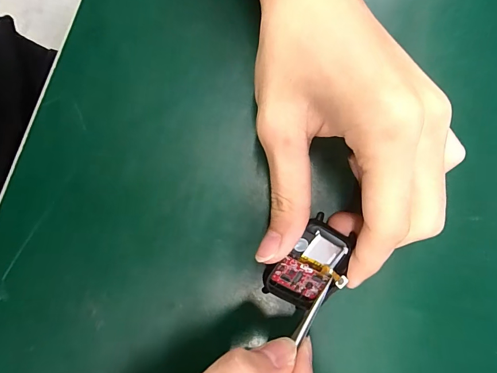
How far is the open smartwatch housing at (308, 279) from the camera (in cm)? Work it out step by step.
Edges: (340, 233), (279, 298)
Real size ≈ 4.6 cm
Apparent size = √((340 - 279)² + (298 - 233)²) = 89 px
Focal length ≈ 330 px
Depth = focal length · real size / apparent size = 330 · 4.6 / 89 = 17.1 cm
